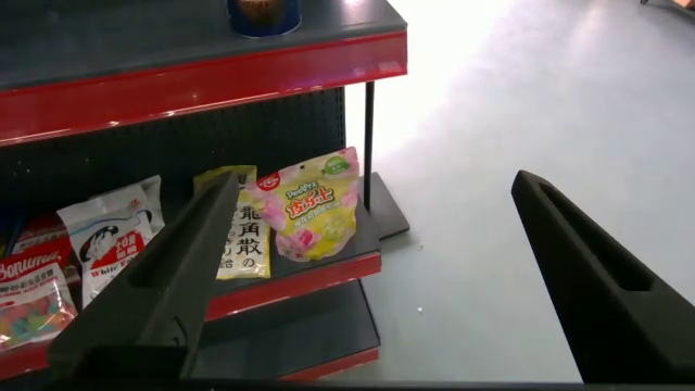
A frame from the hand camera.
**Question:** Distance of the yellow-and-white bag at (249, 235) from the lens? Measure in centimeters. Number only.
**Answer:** 66.3

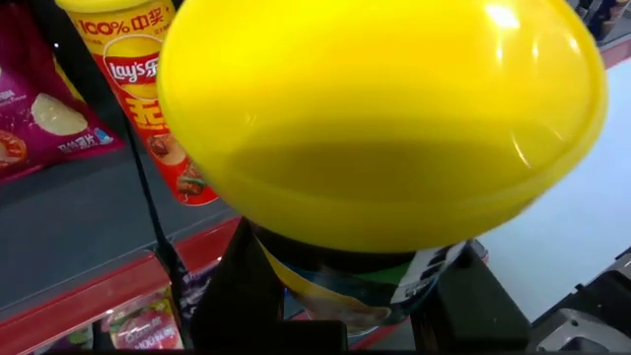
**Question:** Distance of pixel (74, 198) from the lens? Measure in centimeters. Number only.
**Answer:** 34.8

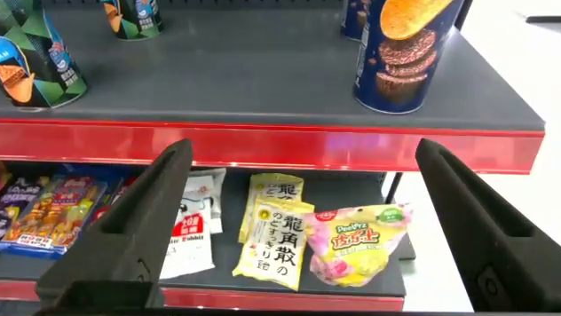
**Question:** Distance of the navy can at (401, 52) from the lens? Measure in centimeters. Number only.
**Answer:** 22.3

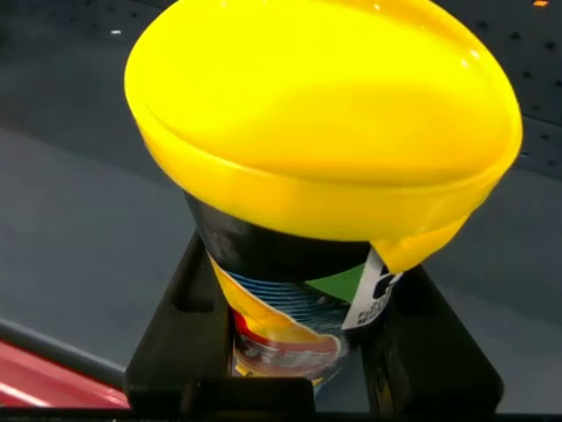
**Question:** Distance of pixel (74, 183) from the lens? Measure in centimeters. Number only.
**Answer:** 28.8

